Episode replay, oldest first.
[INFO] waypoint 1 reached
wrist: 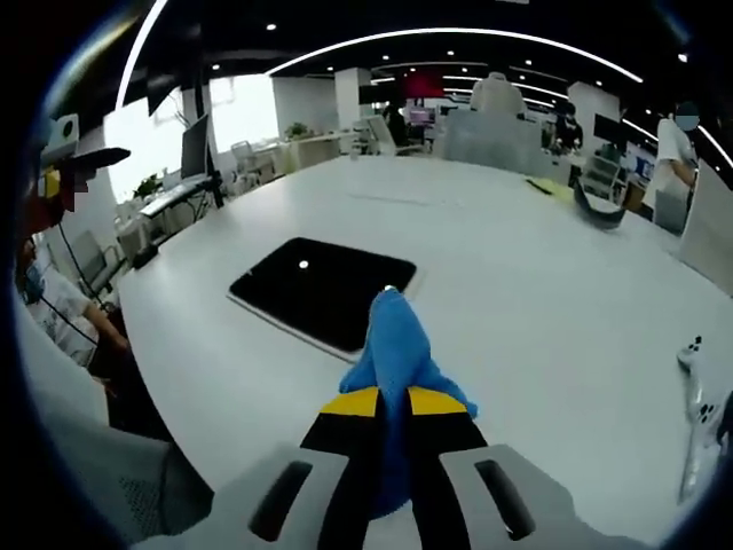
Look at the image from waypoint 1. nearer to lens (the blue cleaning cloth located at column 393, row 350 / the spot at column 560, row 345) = The blue cleaning cloth located at column 393, row 350
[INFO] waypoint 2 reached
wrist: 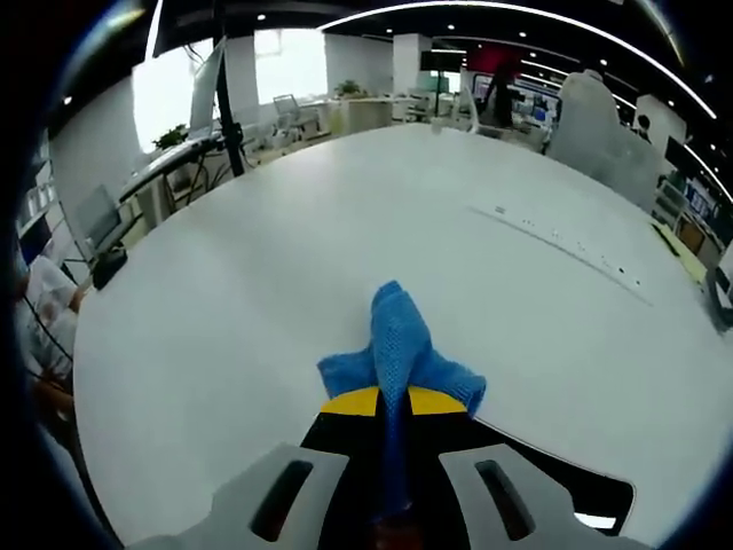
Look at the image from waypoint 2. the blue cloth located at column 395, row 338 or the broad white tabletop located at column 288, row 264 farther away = The broad white tabletop
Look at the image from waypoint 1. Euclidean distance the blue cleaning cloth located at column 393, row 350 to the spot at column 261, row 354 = 16.7 centimeters
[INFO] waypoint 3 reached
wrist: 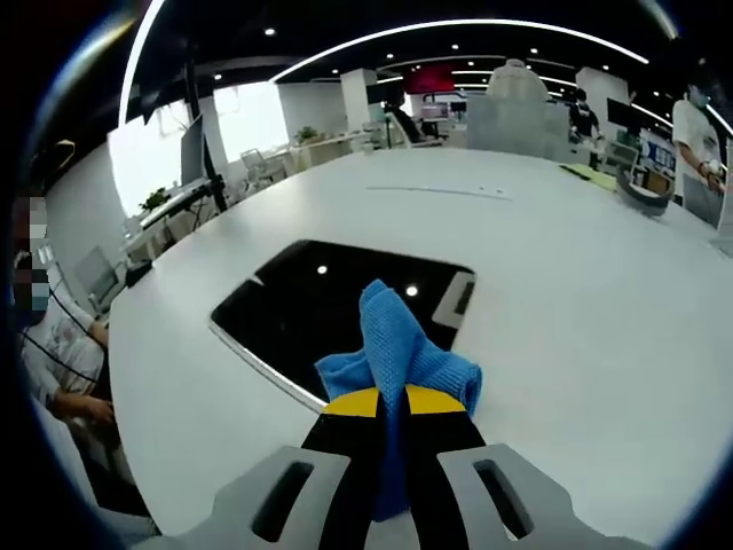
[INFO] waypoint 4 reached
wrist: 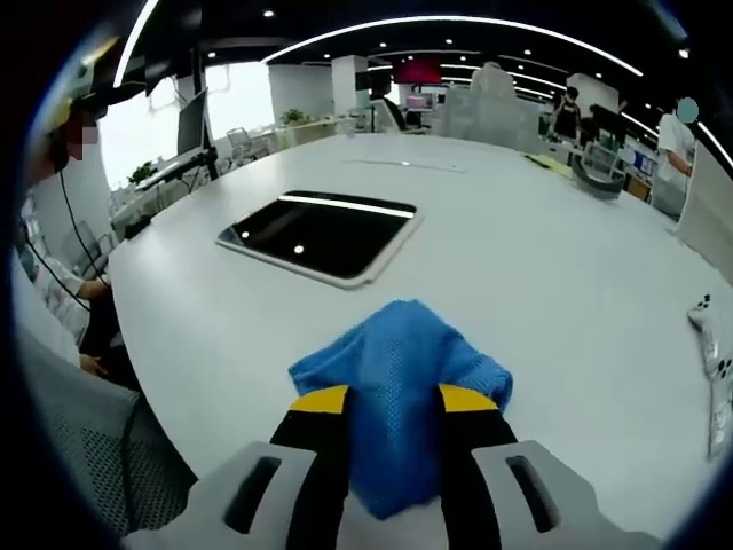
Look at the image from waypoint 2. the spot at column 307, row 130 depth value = 330.0 centimeters
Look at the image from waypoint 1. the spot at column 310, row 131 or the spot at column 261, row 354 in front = The spot at column 261, row 354
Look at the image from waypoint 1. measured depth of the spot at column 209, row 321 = 25.6 centimeters
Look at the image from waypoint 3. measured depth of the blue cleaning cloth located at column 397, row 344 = 12.3 centimeters
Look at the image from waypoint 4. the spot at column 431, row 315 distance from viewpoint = 14.0 centimeters
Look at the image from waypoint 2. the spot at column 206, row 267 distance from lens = 21.6 centimeters
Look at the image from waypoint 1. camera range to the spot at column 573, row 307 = 24.1 centimeters
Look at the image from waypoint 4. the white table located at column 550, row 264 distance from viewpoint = 21.0 centimeters
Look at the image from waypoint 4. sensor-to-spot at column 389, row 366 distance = 10.7 centimeters
